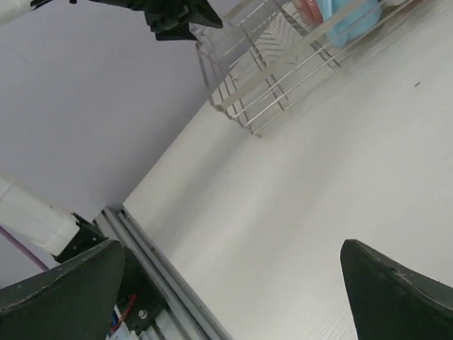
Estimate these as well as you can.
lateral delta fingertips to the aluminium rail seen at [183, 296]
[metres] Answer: left: 0.078 m
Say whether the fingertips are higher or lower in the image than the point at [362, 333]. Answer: higher
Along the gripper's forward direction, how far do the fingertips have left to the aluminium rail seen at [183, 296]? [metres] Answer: about 0.150 m
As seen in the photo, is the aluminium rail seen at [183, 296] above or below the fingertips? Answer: below
